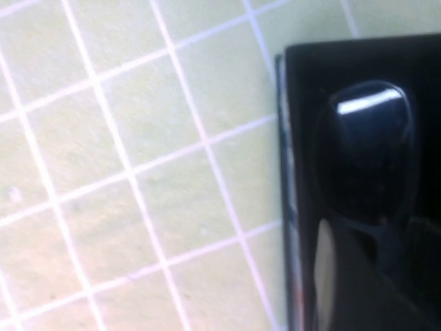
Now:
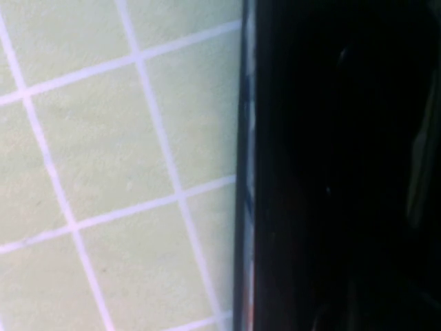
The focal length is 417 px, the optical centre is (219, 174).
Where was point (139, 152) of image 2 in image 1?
[210, 208]
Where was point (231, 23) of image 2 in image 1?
[270, 115]
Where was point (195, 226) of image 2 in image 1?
[253, 260]
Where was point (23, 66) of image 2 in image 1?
[129, 154]
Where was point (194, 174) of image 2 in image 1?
[250, 221]
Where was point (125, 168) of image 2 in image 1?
[200, 220]
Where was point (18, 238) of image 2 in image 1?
[125, 275]
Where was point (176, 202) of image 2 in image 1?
[238, 242]
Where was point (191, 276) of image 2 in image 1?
[252, 299]
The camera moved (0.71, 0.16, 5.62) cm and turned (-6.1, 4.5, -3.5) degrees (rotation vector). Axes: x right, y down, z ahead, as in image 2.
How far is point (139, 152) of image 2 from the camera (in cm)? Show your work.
Same point in image 1: (210, 208)
Lens distortion: small
Corrected for the turn = (210, 208) rotated by (6.1, -4.5, 3.5) degrees = (176, 162)
Parallax in x = 176 - 139 = 37 px
Pixels from centre = 176 - 219 = -43 px
Depth = (focal length * move right - pixels from centre * move ahead) / parallax = (417 * 0.71 - (-43) * 5.62) / 37 = (296.07 - (-241.66)) / 37 = 537.73 / 37 = 14.5 cm
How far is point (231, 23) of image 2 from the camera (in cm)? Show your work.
Same point in image 1: (270, 115)
Lens distortion: small
Corrected for the turn = (270, 115) rotated by (6.1, -4.5, 3.5) degrees = (243, 72)
Parallax in y = 72 - 23 = 49 px
Pixels from centre = 72 - 174 = -102 px
Depth = (focal length * move down - pixels from centre * move ahead) / parallax = (417 * 0.16 - (-102) * 5.62) / 49 = (66.72 - (-573.24)) / 49 = 639.96 / 49 = 13.1 cm
